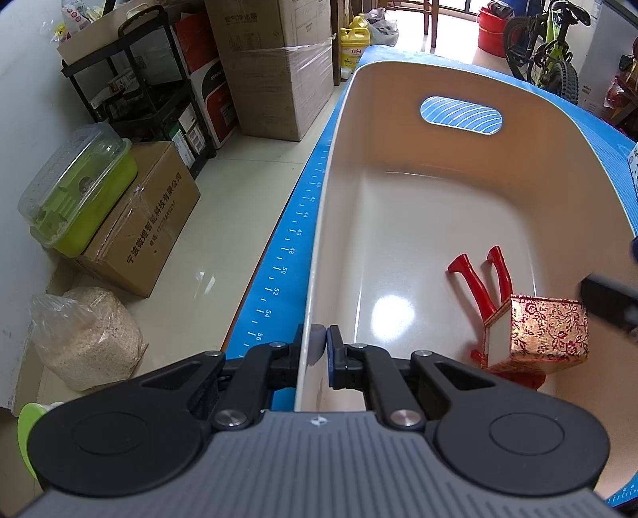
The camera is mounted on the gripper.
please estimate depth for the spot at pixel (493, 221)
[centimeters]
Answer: ~25.4 centimeters
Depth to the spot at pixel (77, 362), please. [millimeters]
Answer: ~491 millimeters
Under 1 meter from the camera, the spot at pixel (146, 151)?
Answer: yes
